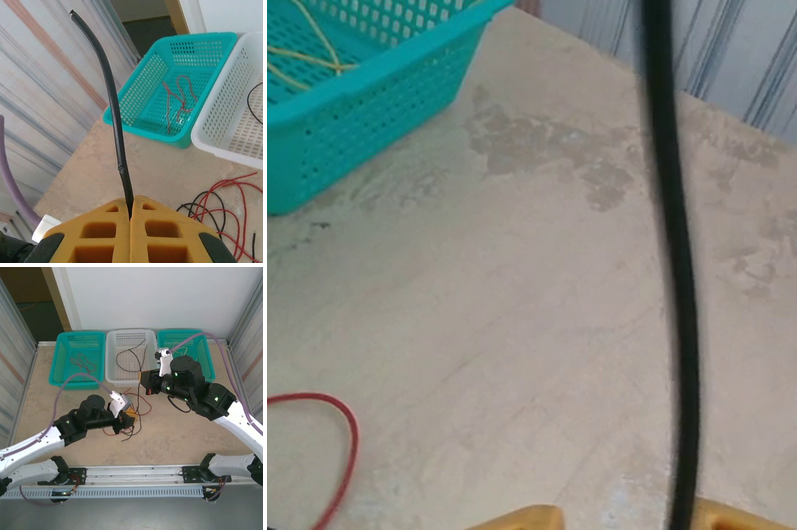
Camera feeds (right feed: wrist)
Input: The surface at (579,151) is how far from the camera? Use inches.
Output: About 20.7 inches.
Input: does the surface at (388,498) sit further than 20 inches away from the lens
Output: No.
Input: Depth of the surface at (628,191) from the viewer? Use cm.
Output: About 50.1 centimetres.
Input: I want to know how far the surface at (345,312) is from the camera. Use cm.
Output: About 38.1 centimetres.
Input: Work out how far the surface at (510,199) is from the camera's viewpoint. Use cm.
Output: About 47.2 centimetres.
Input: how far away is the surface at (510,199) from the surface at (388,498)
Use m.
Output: About 0.238 metres.
